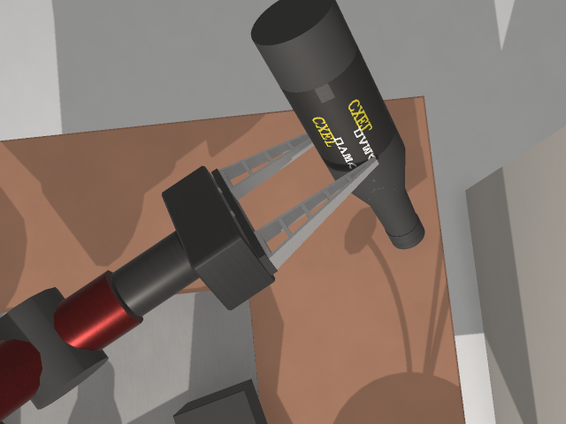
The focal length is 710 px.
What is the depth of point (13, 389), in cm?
49.1
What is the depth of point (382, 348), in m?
0.631
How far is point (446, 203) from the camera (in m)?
1.491
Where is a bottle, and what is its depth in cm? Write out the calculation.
Position in the image: (339, 105)
Endpoints: (311, 141), (384, 104)
Span in pixels = sqrt((384 - 311)^2 + (141 - 104)^2) = 82 px
True span ≈ 5.8 cm
Depth = focal length * true span / span in pixels = 710 * 5.8 / 82 = 50.2 cm
